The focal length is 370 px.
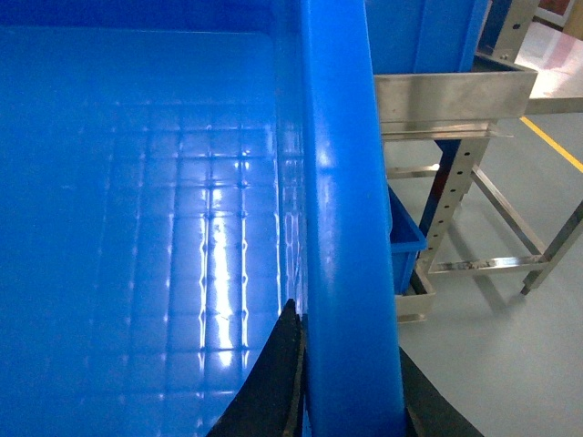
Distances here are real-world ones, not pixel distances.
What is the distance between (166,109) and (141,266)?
11.1cm

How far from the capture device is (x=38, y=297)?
211 millimetres

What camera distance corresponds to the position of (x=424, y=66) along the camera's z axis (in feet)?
1.757

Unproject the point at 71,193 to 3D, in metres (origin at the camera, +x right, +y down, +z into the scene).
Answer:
(-0.146, -0.021, 0.231)

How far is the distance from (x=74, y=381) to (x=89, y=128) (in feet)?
0.526

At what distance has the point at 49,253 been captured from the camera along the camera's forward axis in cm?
21.9

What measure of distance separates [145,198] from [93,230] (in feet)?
0.121

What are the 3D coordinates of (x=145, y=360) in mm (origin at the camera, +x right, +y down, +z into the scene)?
(-88, 76, 205)

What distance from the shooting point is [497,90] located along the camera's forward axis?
1.811ft

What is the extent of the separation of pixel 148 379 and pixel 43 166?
0.153 m

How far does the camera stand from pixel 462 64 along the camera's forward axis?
0.540 metres

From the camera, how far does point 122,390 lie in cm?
19.8

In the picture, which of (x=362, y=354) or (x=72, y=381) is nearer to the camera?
(x=362, y=354)

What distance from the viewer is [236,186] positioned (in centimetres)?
24.3

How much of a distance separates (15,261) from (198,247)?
108 mm

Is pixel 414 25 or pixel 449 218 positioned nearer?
pixel 414 25

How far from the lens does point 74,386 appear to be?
19.7 centimetres

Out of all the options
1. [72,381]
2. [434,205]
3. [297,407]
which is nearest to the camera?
[297,407]

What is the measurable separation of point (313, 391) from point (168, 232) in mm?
186

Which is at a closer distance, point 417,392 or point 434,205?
point 417,392

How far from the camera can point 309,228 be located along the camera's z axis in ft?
0.240

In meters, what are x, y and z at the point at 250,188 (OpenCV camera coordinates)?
(-0.033, -0.025, 0.243)

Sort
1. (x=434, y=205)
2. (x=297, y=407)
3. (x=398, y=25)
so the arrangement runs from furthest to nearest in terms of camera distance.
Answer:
(x=434, y=205), (x=398, y=25), (x=297, y=407)
